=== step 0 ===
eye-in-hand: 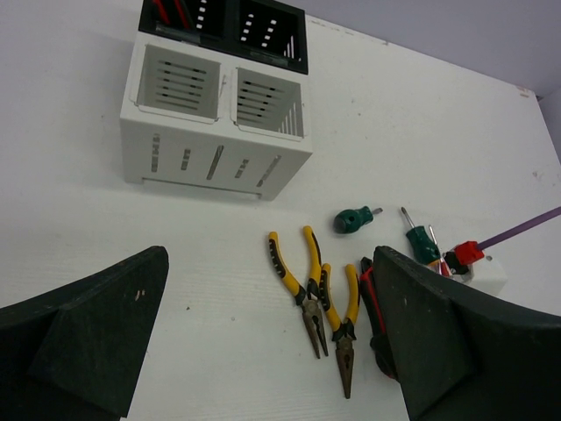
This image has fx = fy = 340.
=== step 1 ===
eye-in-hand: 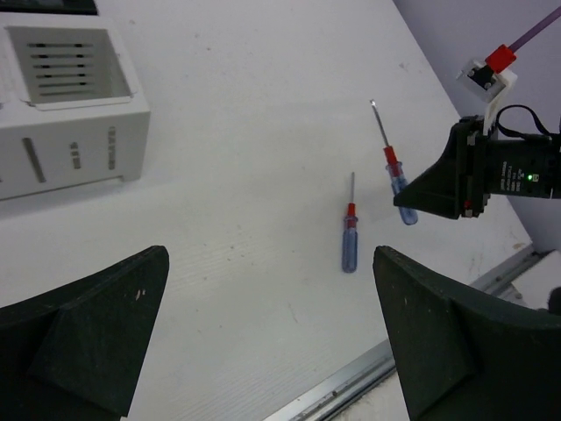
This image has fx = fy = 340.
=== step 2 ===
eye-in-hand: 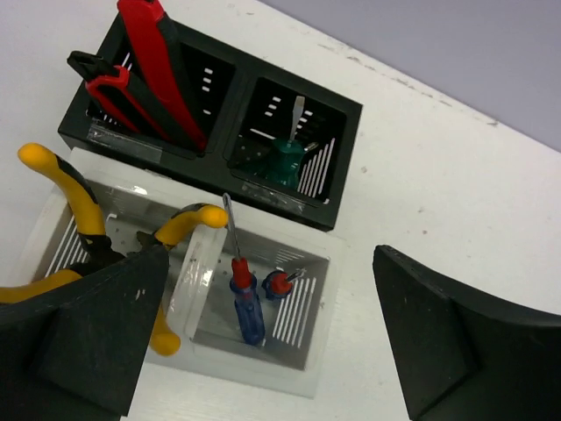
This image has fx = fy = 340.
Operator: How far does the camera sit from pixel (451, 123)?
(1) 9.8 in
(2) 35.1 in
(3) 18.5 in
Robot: 3
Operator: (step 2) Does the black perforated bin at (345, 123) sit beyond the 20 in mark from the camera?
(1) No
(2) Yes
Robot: 1
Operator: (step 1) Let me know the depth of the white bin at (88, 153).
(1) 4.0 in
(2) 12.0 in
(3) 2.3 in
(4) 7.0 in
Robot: 2
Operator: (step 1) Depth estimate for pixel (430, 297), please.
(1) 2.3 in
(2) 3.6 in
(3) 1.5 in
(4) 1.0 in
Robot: 2
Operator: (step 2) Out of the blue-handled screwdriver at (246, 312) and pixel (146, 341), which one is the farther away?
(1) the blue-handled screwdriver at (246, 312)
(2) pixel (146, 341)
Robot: 1
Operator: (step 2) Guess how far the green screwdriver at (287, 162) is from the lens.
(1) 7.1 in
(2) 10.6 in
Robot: 2
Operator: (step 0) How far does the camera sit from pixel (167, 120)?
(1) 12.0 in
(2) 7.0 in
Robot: 1
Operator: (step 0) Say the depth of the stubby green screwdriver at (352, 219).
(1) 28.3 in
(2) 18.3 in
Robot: 2
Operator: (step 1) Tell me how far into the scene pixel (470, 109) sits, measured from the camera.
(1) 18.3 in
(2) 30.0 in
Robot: 2
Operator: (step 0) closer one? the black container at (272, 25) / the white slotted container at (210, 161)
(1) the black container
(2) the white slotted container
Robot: 2
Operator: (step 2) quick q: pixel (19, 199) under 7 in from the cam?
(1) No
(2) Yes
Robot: 1
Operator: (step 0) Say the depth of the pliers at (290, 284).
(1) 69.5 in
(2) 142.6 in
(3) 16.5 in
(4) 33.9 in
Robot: 3
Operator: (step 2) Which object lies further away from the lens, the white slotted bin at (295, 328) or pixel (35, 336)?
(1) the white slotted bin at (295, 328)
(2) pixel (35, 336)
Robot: 1
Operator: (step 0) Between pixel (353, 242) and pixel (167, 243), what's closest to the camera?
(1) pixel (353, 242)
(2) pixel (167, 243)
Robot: 2
